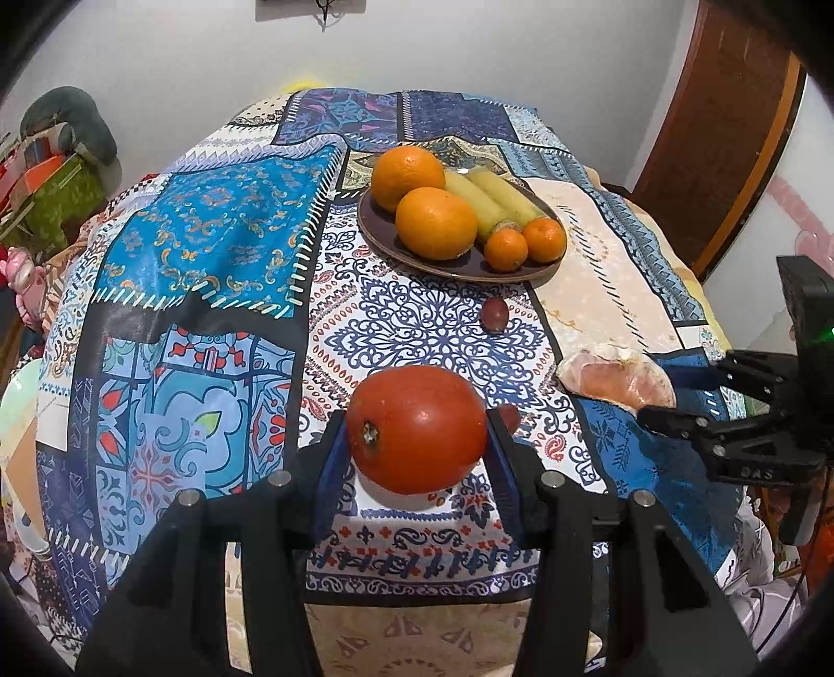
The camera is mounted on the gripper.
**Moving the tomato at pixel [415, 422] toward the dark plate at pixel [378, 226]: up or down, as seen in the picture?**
up

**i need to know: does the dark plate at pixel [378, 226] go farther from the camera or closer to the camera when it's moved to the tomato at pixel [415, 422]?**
closer

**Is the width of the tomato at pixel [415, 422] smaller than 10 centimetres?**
Yep

